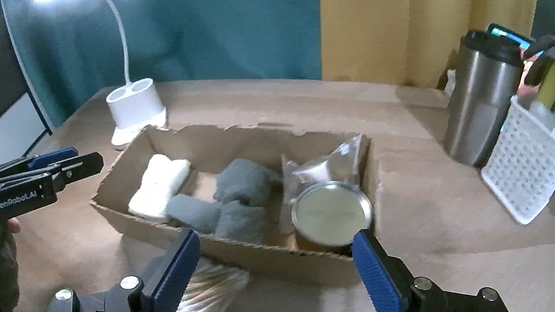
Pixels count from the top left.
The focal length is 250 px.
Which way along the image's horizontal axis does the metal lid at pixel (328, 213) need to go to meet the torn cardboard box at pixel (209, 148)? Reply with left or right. Left
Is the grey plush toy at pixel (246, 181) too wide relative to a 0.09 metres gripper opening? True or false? False
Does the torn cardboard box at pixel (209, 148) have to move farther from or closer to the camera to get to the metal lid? Closer
